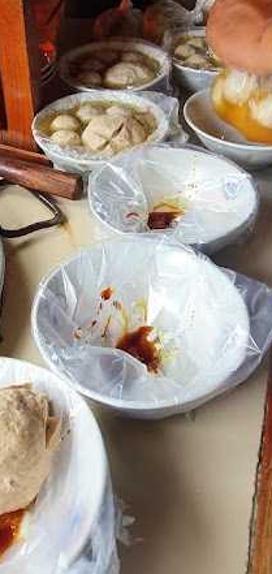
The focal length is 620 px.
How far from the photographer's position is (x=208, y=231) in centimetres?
87

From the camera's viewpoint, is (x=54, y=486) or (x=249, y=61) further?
(x=249, y=61)

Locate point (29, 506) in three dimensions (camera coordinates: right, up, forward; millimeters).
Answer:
(-97, -193, 577)

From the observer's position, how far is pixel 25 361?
0.71 meters

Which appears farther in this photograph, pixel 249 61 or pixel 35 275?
pixel 35 275

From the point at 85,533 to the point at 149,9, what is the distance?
1252mm

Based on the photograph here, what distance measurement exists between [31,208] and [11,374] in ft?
1.36

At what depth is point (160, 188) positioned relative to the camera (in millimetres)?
978

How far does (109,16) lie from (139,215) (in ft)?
2.29

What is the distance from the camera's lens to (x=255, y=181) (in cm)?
108

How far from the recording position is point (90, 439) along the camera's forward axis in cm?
58

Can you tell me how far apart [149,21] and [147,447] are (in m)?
1.04

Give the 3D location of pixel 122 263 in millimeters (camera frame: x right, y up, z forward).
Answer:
(-18, 33, 806)

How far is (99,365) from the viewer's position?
27.8 inches

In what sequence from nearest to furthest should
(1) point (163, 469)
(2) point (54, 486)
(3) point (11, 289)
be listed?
(2) point (54, 486)
(1) point (163, 469)
(3) point (11, 289)

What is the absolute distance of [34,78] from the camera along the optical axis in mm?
998

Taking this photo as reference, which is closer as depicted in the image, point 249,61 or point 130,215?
point 249,61

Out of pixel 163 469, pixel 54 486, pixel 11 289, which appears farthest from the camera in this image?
pixel 11 289

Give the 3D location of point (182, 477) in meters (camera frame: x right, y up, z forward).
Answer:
(0.05, -0.20, 0.68)

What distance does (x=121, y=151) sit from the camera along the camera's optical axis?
3.23 ft

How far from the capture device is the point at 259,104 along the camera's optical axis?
998 mm

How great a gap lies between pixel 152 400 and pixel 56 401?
0.11 m

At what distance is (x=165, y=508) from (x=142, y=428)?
91 mm
